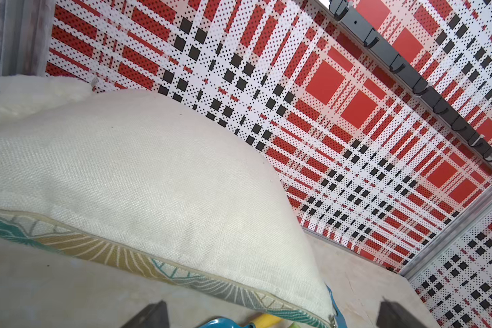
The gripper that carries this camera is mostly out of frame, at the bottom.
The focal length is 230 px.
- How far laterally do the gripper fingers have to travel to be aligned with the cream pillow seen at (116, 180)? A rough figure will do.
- 143 mm to the left.
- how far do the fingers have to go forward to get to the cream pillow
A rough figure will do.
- That'd be 128 mm.
